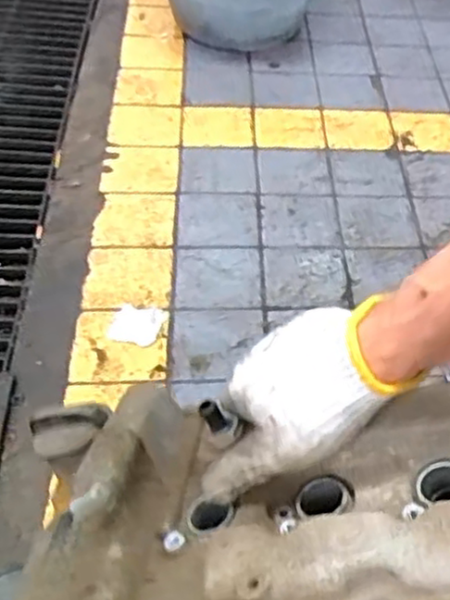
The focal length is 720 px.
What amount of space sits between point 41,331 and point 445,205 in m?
0.805

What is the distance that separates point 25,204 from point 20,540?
746mm

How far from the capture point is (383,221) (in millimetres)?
1395

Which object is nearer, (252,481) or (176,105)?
(252,481)

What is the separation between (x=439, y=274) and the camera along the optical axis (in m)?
0.358

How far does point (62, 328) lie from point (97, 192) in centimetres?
35.2

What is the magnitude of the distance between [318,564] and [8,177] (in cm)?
133.6

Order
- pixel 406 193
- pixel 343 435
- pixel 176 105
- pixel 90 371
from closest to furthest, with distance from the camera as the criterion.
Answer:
1. pixel 343 435
2. pixel 90 371
3. pixel 406 193
4. pixel 176 105

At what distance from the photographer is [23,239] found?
56.77 inches

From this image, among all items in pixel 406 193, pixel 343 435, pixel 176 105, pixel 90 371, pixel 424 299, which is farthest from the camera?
pixel 176 105

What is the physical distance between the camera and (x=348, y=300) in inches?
49.25

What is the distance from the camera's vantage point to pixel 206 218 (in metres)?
1.406

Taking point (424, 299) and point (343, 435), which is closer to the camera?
point (424, 299)

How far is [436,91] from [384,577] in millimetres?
1595

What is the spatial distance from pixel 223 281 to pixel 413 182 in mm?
493

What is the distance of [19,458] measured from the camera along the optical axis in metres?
1.077

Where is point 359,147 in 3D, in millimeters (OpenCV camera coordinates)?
(299, -329, 1579)

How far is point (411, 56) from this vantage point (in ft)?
6.071

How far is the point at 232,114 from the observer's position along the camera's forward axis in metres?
1.663

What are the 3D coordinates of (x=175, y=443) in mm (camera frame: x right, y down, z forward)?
(-32, 98, 486)

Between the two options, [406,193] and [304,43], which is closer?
[406,193]

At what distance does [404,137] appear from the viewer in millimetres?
1610

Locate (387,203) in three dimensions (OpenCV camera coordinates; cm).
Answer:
(33.1, -19.3, 144.0)
